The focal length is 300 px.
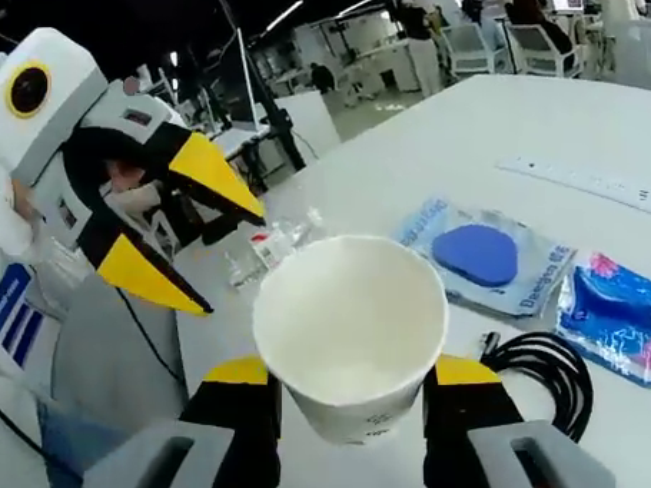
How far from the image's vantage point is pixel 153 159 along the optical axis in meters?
0.112

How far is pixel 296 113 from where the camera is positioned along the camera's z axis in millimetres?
2000

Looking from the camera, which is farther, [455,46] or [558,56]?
[455,46]

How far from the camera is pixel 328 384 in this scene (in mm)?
72

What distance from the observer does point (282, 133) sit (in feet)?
2.610

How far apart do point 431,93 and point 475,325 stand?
12.633ft

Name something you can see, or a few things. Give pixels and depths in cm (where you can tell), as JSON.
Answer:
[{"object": "small clear packet", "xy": [265, 245]}, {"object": "white paper cup", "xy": [351, 324], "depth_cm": 8.3}, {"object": "coiled black cable", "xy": [544, 374]}, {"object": "long white strip", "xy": [580, 181], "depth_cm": 31.3}]

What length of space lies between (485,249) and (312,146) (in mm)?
1918

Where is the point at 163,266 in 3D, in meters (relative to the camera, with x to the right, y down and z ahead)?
(-0.063, 0.010, 0.106)

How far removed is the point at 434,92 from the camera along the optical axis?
3.297m

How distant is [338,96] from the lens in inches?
175.83

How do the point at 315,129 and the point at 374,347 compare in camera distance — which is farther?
the point at 315,129

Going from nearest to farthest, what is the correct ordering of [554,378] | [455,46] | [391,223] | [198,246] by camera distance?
[554,378] → [391,223] → [198,246] → [455,46]

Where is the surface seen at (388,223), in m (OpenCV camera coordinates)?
(0.092, -0.029, 0.435)

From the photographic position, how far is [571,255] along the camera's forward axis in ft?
0.744

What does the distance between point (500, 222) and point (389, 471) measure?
0.955 ft

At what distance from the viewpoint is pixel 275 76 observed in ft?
15.597

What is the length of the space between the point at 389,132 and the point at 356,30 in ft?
16.399
